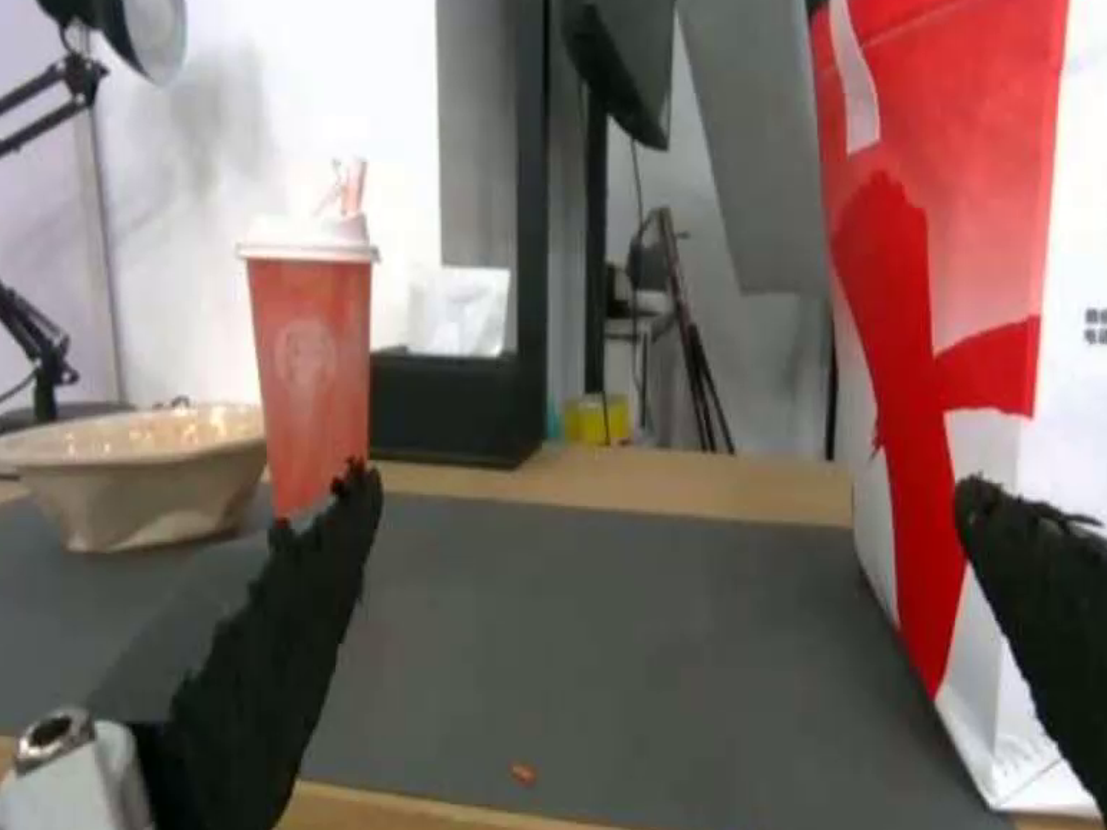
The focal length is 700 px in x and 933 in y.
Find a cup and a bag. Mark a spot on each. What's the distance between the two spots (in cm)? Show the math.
Cup: pixel (307, 263), depth ~ 43.6 cm
Bag: pixel (1063, 155), depth ~ 27.5 cm
Difference across the image ~ 37.3 cm
Depth difference = 43.6 - 27.5 = 16.1 cm
Distance = sqrt(difference across the image**2 + depth difference**2) = sqrt(37.3**2 + 16.1**2) = 40.6 cm
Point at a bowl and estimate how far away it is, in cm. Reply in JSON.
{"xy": [125, 482], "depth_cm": 51.2}
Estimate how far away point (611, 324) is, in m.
2.086
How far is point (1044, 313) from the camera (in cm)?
28.0
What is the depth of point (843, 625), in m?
0.463
